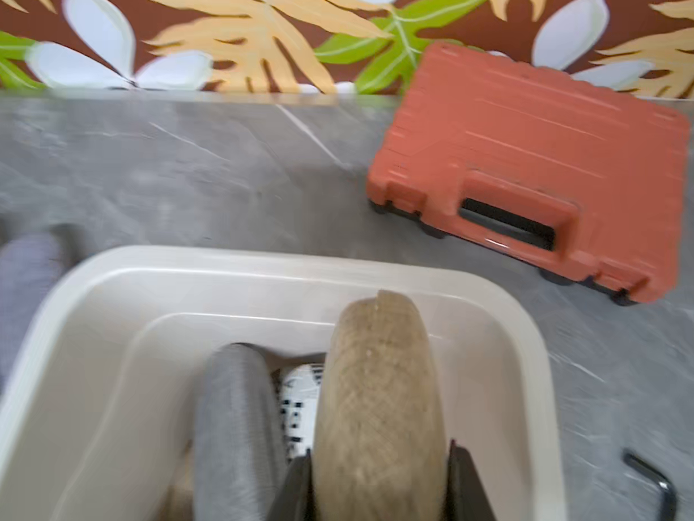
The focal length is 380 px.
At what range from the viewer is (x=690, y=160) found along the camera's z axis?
1.338ft

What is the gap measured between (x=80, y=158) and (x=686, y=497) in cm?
64.0

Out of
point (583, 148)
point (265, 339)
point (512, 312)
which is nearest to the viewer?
point (512, 312)

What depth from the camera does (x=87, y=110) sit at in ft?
1.496

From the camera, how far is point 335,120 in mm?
440

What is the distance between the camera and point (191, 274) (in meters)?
0.183

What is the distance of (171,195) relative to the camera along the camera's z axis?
16.04 inches

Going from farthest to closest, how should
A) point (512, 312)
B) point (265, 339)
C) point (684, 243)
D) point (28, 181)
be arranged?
point (28, 181) → point (684, 243) → point (265, 339) → point (512, 312)

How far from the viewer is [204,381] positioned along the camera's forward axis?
10.41 inches

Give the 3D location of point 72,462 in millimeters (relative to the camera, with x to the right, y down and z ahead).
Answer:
(-128, 88, 181)

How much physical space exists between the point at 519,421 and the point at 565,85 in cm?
34.4

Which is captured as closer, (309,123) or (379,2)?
(379,2)

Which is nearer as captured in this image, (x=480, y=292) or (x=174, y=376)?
(x=480, y=292)

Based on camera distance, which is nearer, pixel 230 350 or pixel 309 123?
pixel 230 350

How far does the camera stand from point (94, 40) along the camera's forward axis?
17.20 inches

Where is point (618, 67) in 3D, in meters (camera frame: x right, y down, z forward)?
(0.310, -0.205, 0.429)

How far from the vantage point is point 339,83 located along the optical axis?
0.470m

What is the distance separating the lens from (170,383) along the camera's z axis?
9.93 inches

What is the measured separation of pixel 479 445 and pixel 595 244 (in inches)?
7.95

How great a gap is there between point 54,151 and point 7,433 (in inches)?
15.03

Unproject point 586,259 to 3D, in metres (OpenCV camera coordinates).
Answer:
(0.196, 0.000, 0.308)

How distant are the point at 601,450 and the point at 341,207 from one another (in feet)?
0.986

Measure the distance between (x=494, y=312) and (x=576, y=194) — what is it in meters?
0.222
